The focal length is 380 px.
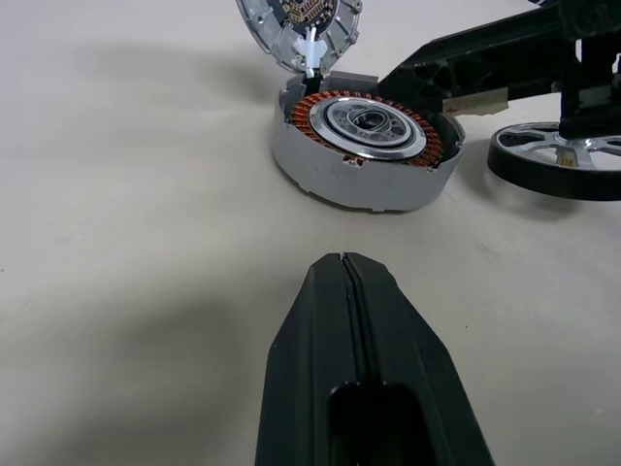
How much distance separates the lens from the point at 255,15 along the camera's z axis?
0.179 m

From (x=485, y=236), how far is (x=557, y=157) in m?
0.058

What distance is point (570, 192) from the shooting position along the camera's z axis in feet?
0.569

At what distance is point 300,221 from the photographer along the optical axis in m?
0.173

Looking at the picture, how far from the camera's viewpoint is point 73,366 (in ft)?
0.351

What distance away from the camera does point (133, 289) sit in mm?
128

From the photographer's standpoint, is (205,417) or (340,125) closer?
(205,417)

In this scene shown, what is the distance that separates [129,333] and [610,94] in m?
0.177

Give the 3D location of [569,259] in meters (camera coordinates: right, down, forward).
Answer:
(0.127, 0.012, 0.185)

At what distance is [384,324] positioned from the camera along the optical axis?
0.066 m

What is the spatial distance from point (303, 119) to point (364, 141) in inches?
1.24

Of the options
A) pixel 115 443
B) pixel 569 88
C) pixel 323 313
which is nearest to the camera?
pixel 323 313

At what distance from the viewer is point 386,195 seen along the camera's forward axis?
0.172 metres

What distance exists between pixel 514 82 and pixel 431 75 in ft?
0.102

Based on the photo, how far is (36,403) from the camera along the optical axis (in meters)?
0.099

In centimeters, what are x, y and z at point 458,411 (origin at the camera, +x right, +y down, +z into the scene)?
(2.2, 2.7, 5.7)

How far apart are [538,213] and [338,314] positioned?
185 mm

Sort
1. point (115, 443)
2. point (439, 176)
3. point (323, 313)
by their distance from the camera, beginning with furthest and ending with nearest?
1. point (439, 176)
2. point (115, 443)
3. point (323, 313)

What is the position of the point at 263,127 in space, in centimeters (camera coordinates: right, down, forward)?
(-2.8, -6.3, 22.1)

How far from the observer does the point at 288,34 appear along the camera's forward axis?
7.48 inches

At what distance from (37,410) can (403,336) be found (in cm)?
9.8

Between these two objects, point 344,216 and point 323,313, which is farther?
point 344,216
